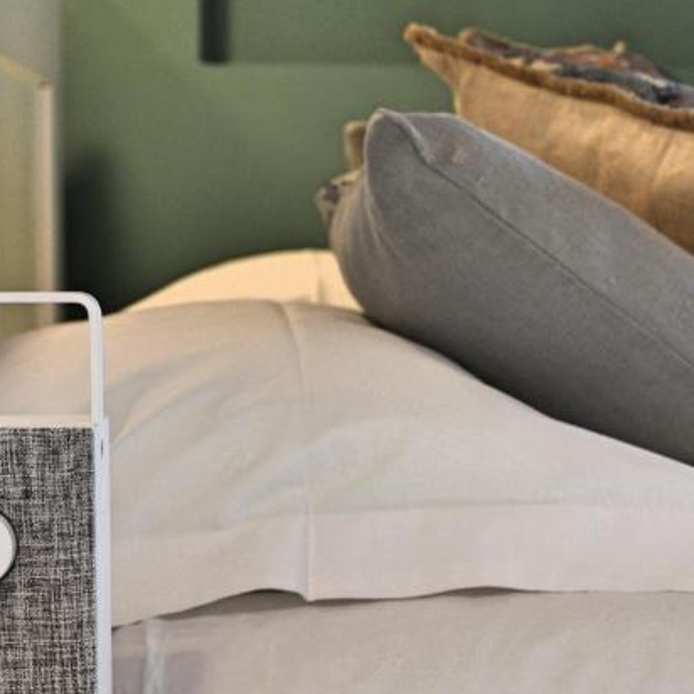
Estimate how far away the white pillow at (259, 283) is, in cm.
215.2
